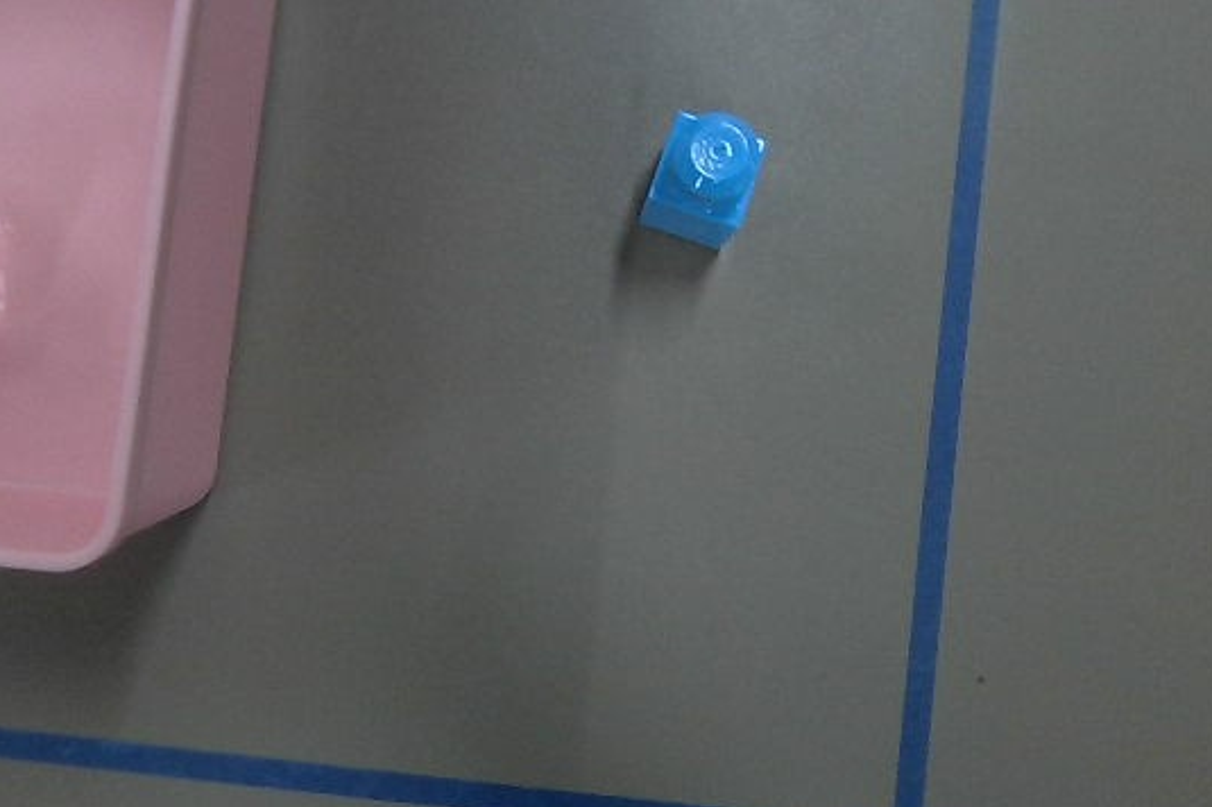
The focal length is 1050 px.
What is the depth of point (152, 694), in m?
0.353
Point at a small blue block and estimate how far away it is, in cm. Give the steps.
Pixel: (701, 191)
Opposite edges: (660, 161), (753, 191)
Size in the image = sqrt((753 - 660)**2 + (191 - 161)**2) = 98 px
Physical size ~ 3.1 cm
Depth = focal length * physical size / size in the image = 1050 * 3.1 / 98 = 33.2 cm
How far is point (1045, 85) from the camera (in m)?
0.382
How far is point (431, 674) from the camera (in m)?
0.356
